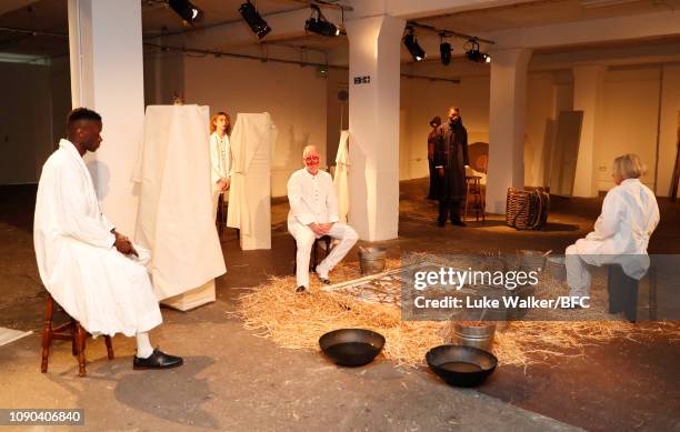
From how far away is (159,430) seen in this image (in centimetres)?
305

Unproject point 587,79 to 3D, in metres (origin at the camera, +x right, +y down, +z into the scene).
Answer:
(4.95, -2.74, 12.86)

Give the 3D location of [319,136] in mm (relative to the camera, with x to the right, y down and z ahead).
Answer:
(-427, -1661, 13320)

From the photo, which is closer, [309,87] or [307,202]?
[307,202]

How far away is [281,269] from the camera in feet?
21.0

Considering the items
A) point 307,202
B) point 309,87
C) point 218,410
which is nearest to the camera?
point 218,410

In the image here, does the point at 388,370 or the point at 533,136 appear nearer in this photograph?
the point at 388,370

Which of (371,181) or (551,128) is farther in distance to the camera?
(551,128)

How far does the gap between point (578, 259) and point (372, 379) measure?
2.00m

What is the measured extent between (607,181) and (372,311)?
10.6 metres

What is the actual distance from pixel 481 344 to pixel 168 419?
1.87 metres

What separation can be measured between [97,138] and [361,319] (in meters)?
2.21

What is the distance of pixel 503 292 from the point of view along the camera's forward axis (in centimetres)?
525

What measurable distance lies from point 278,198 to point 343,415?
363 inches

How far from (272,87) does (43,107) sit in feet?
19.6

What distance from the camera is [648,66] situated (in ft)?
42.8

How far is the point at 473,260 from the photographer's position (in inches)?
263

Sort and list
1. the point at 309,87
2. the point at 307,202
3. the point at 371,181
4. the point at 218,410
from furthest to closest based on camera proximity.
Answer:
the point at 309,87 → the point at 371,181 → the point at 307,202 → the point at 218,410

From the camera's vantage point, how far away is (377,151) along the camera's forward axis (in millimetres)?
7902

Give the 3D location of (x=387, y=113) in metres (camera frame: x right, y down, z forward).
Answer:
(0.59, -1.27, 8.00)

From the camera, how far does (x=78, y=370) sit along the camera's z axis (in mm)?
3785

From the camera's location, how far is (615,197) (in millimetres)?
4520

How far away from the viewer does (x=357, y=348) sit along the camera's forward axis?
3.97 m
